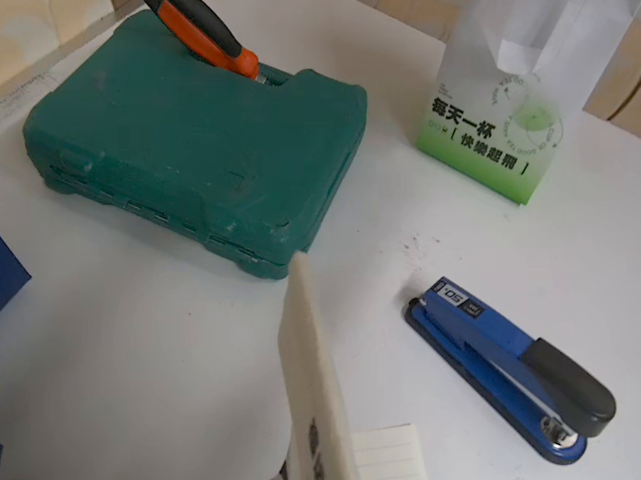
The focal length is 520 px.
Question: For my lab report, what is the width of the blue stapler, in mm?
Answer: about 55 mm

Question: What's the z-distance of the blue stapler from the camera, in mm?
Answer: about 349 mm

